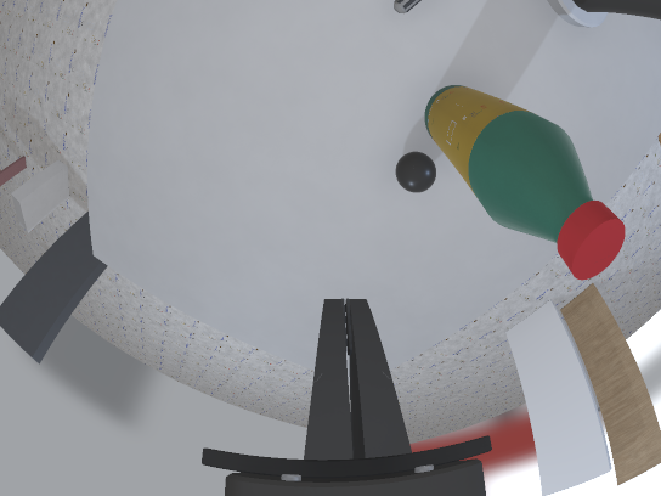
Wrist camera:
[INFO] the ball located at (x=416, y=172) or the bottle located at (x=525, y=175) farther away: The ball
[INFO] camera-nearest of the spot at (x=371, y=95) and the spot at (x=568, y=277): The spot at (x=371, y=95)
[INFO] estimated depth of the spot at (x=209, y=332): 218.6 cm
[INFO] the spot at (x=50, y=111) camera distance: 95.5 cm
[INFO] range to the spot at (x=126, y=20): 16.5 cm
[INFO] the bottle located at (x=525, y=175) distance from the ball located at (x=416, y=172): 13.6 cm
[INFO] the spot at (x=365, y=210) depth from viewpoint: 30.2 cm
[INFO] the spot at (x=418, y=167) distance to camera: 22.6 cm
